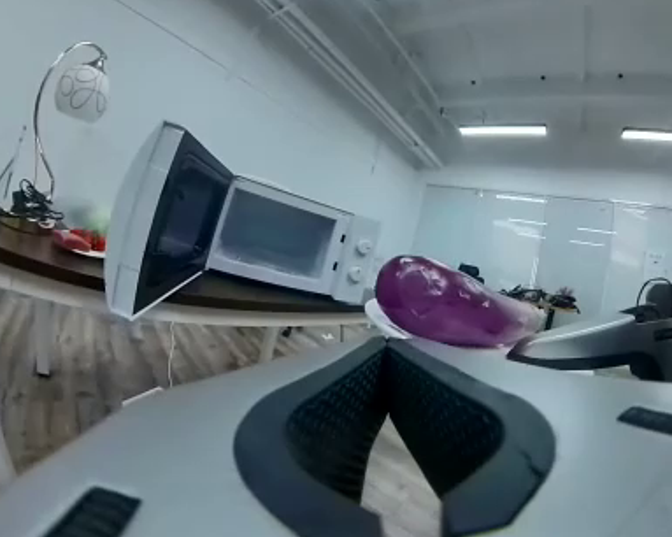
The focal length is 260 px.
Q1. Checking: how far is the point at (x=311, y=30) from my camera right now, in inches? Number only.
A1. 75.5

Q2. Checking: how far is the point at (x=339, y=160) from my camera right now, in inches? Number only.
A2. 128.7

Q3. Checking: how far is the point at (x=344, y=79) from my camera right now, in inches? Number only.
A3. 100.8

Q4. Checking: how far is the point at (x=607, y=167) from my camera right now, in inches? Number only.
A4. 94.2

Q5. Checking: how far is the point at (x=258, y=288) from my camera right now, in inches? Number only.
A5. 26.7

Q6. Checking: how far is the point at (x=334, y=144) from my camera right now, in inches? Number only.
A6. 123.9

